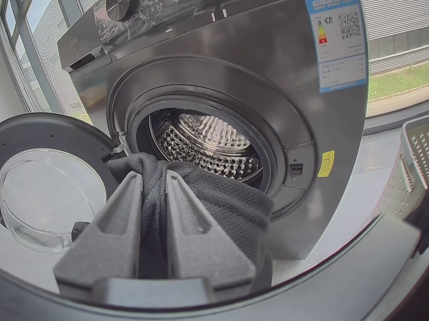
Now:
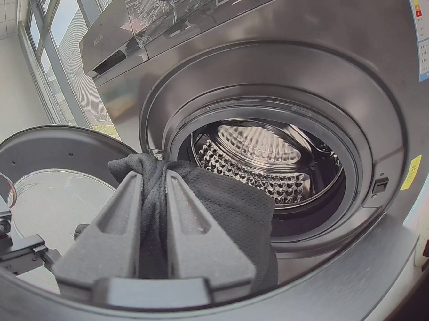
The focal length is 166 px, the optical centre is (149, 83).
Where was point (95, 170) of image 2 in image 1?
[72, 149]
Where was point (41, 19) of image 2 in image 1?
[17, 6]
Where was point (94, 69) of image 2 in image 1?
[70, 65]
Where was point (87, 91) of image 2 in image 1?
[61, 79]
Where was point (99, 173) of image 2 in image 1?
[75, 151]
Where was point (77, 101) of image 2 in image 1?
[52, 89]
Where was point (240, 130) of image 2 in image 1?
[197, 118]
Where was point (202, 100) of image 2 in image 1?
[149, 94]
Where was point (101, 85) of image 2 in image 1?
[76, 78]
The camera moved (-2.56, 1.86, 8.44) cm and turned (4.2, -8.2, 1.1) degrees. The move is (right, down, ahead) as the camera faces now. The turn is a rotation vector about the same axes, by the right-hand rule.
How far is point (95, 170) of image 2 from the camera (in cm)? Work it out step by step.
In image 1: (72, 149)
Lens distortion: too large to triangulate
Depth ≈ 29.5 cm
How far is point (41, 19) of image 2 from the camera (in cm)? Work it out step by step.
In image 1: (17, 6)
Lens distortion: too large to triangulate
Depth ≈ 231.7 cm
